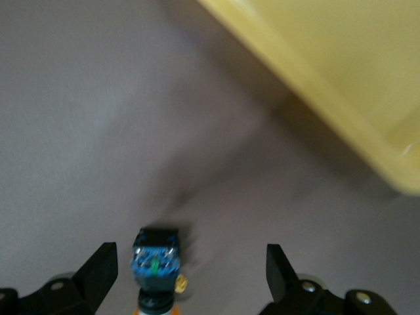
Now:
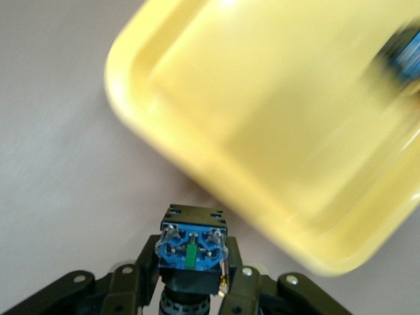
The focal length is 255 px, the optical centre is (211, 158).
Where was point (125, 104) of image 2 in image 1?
out of view
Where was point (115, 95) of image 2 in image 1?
out of view
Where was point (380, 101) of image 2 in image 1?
out of view
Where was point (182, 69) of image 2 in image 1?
out of view
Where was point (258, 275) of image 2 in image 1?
on the gripper
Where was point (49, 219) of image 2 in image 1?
[96, 124]
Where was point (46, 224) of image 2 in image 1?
[94, 130]
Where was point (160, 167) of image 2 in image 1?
[212, 67]
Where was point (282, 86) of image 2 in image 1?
out of view
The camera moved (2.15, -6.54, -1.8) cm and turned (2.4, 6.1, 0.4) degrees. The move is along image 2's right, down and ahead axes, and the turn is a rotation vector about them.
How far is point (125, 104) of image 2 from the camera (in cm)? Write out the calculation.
Same point in image 1: out of view, so can't triangulate
Estimated depth ~ 16.9 cm
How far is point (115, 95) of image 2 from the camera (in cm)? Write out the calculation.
Same point in image 1: out of view, so can't triangulate
Estimated depth ~ 16.8 cm
